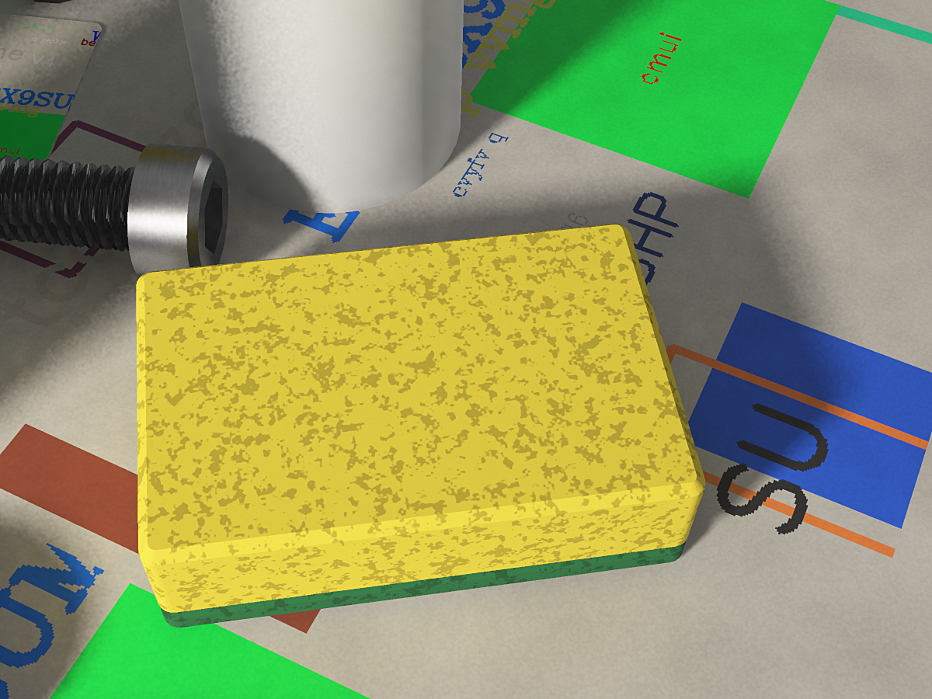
> Which of the sponge at pixel (405, 424) and point (654, 284) is at the front, depth-wise?
the sponge at pixel (405, 424)
> Need depth of point (356, 595) from the camera.
25.1 cm
> What is the distance between the sponge at pixel (405, 424) and point (654, 284), measured point to point?
8.8 cm
> Under 40 cm from the camera, point (249, 172)? True or false?
true
